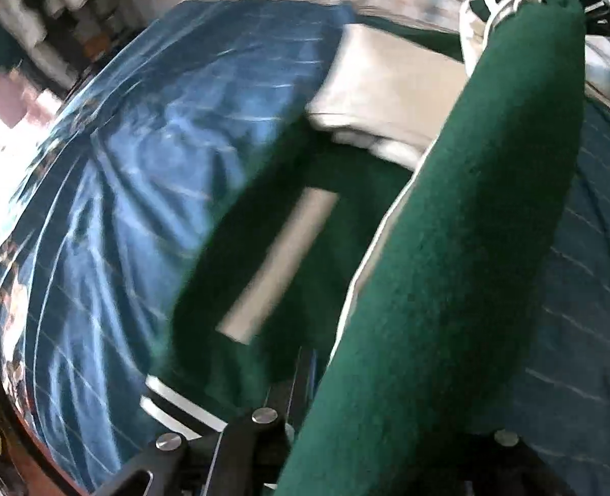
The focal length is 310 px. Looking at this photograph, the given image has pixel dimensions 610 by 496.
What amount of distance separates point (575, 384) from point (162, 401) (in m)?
0.353

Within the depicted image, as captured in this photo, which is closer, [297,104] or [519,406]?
[519,406]

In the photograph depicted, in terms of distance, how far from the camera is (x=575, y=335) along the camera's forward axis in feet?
0.632

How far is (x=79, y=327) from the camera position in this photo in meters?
0.277

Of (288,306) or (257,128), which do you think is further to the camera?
(257,128)

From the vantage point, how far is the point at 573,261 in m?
0.218

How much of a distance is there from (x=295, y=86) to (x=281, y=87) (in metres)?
0.018

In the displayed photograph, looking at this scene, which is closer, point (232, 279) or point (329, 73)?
point (232, 279)

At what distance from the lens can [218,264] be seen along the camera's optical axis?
0.249m

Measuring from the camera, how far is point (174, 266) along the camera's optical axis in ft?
0.936

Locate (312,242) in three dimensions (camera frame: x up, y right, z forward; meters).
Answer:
(0.005, 0.006, 0.265)

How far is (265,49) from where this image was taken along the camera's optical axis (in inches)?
16.23

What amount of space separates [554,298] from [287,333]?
0.237 m

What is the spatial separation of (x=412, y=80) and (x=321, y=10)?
0.983ft

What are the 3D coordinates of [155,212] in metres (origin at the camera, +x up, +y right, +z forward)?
(0.041, -0.165, 0.317)

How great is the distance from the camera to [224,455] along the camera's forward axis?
0.060 metres

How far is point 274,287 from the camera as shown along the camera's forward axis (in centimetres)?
25.0

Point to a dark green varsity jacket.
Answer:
(454, 283)

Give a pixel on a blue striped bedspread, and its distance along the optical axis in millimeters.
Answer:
[133,192], 336 millimeters
